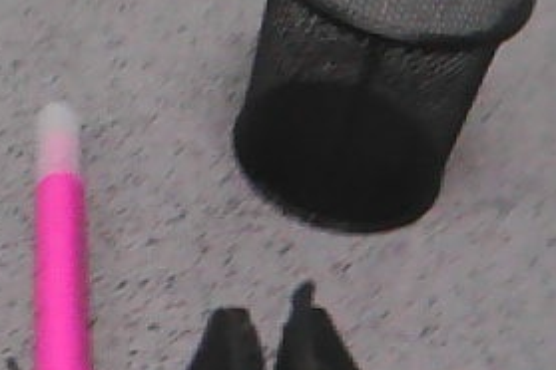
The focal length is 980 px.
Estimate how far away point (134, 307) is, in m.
0.312
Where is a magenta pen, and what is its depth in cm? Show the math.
Location: (60, 291)
Endpoints: (34, 283), (88, 283)
Size in the image = 88 - 34 = 54 px
Physical size ~ 1.6 cm
Depth = focal length * physical size / size in the image = 980 * 1.6 / 54 = 29.0 cm
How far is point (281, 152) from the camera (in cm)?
34.1
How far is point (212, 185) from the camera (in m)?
0.355
